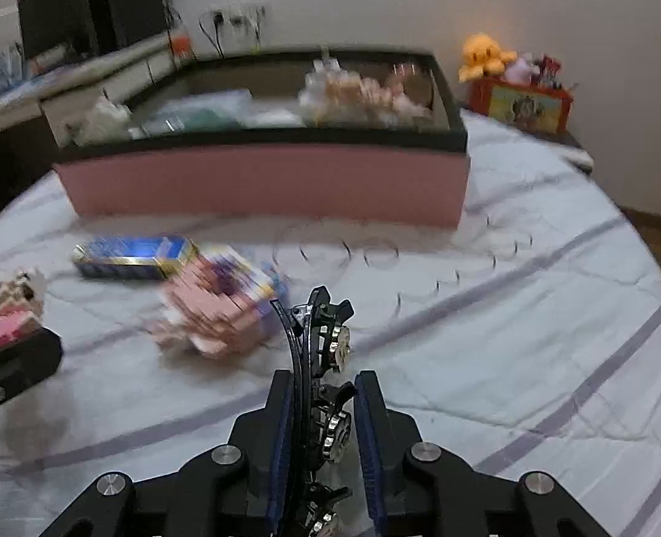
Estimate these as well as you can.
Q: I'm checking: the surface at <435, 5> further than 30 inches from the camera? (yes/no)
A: yes
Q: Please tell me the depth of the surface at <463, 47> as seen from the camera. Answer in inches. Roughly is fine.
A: roughly 43 inches
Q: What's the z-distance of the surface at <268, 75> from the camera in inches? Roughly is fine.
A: roughly 14 inches
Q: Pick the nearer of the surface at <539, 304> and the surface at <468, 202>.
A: the surface at <539, 304>
